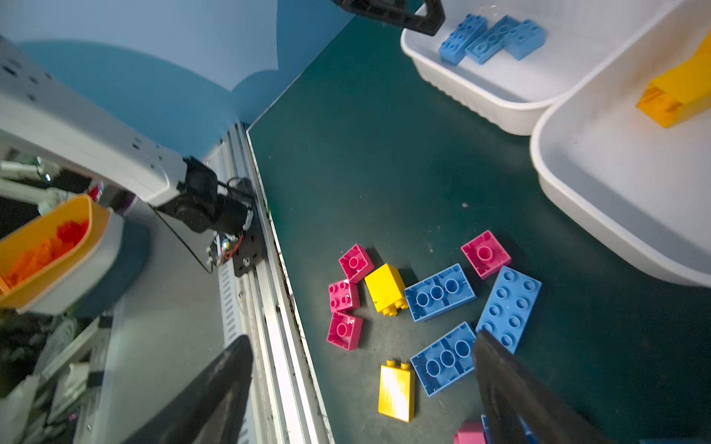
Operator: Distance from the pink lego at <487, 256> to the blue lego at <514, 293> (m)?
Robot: ~0.039 m.
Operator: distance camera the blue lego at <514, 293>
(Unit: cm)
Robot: ~22.0 cm.
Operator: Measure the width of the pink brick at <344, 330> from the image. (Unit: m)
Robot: ~0.038 m.
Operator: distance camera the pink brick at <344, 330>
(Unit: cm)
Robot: ~29.2 cm.
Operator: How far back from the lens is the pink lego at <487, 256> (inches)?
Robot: ~9.8 in.
